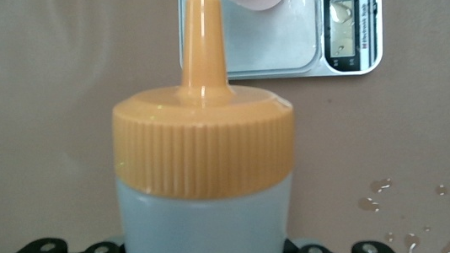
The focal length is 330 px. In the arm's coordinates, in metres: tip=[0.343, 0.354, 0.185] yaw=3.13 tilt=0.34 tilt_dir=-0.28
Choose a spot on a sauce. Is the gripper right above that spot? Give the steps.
Sauce: pixel (204, 175)
Spot straight below the gripper: (287, 151)
Offset right in the picture ~ 0.027 m, ignoring height (the point only appears left of the landing spot because of the viewpoint)
Offset up in the picture ~ 0.042 m, ignoring height (the point only appears below the landing spot because of the viewpoint)
Picture right, in the arm's axes = (cos(yaw), sin(yaw)) = (cos(3.13), sin(3.13)) = (-1.000, 0.012)
Picture up, in the arm's axes = (-sin(yaw), cos(yaw)) = (-0.012, -1.000)
Move = offset right * picture right + offset up * picture up = 0.027 * (-1.000, 0.012) + 0.042 * (-0.012, -1.000) = (-0.028, -0.042) m
Target = tip + move = (0.343, 0.354) + (-0.028, -0.042) = (0.315, 0.312) m
Length of the move = sqrt((-0.028)**2 + (-0.042)**2) = 0.050 m
Lined up (within 0.02 m)? 0.050 >= 0.02, so no
